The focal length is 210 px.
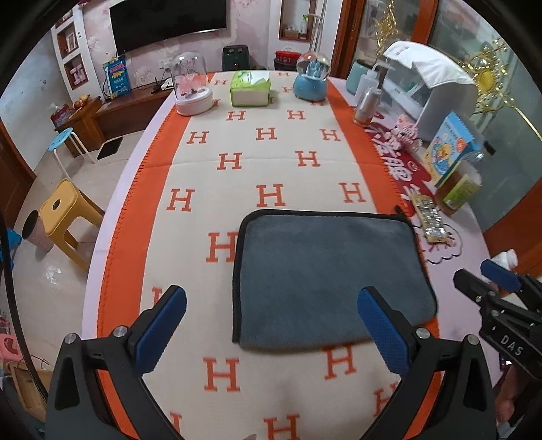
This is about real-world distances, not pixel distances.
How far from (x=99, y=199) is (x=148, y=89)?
1.135 metres

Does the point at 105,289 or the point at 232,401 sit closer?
the point at 232,401

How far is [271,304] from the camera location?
0.232 metres

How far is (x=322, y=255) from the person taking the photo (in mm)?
276

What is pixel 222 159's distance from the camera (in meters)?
0.373

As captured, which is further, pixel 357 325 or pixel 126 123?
pixel 126 123

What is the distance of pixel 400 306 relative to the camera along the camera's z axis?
23.1 centimetres

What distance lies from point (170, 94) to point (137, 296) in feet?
2.111

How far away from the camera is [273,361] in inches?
8.52

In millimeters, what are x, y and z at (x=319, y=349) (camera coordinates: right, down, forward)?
(63, 151, 226)

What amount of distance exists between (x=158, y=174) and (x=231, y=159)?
0.146 metres

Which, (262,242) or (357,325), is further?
(262,242)

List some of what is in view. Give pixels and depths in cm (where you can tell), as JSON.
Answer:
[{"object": "blue box", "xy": [451, 149]}, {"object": "glass dome", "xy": [193, 85]}, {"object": "snow globe", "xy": [310, 81], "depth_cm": 46.6}, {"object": "tissue box", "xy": [251, 89], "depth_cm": 43.6}, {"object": "grey towel", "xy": [325, 271], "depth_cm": 26.4}]

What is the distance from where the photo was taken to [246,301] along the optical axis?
0.746 ft

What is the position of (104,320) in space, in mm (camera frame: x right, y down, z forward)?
(-245, 135, 215)

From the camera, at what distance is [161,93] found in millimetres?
1316

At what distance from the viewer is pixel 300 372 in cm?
21.0
